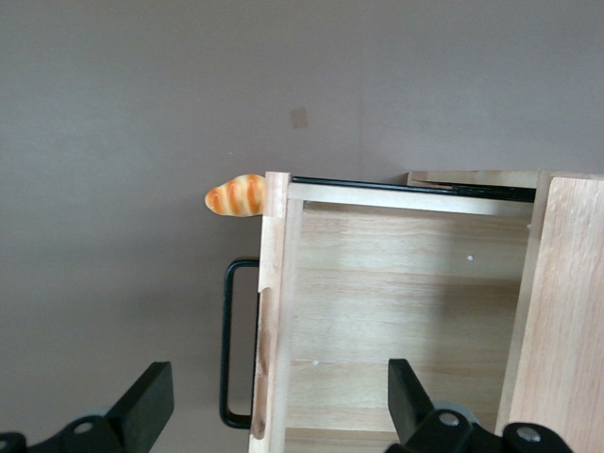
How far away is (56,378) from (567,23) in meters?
0.99

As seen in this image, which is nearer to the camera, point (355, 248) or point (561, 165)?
point (355, 248)

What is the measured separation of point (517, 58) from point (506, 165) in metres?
0.16

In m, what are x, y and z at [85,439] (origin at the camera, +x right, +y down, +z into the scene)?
(-0.058, 0.054, 0.096)

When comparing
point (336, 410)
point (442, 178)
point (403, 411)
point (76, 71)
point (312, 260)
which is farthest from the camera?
point (76, 71)

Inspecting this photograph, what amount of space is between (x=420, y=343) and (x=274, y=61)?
439mm

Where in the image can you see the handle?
(226, 344)

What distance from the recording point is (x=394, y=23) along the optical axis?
1.785ft

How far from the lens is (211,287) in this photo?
1.954 ft

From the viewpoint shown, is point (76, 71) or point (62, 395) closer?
point (76, 71)

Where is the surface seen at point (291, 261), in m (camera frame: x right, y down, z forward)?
(-0.012, 0.025, 0.309)

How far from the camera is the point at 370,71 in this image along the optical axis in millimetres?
554

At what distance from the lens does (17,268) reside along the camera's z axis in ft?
1.90

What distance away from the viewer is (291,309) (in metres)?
0.32

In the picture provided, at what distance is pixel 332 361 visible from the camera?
39.9 cm

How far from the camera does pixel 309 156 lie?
57.1 centimetres

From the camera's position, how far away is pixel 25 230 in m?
0.57

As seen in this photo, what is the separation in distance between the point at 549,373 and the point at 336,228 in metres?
0.21
